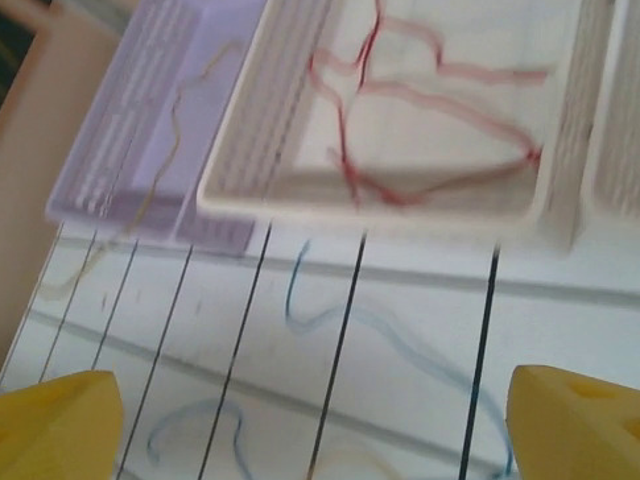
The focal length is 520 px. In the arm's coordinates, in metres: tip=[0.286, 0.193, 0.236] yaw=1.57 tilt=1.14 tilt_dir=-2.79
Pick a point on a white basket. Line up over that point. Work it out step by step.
White basket: pixel (508, 5)
Going straight down, the gripper lands at: (604, 472)
Error right in the picture: about 0.028 m, ignoring height (the point only appears left of the landing spot because of the viewpoint)
Error up in the picture: about 0.305 m
Picture right, in the arm's axes = (cos(yaw), sin(yaw)) = (cos(1.57), sin(1.57)) = (0.001, 1.000)
Picture up, in the arm's axes = (-sin(yaw), cos(yaw)) = (-1.000, 0.001)
Move = error right * picture right + error up * picture up = 0.028 * (0.001, 1.000) + 0.305 * (-1.000, 0.001) = (-0.305, 0.028) m
Goal = tip + move = (0.286, 0.193) + (-0.305, 0.028) = (-0.019, 0.221) m
Length of the move = sqrt((-0.305)^2 + 0.028^2) = 0.306 m
Lined up before moving (within 0.02 m)? 0.306 >= 0.02, so no
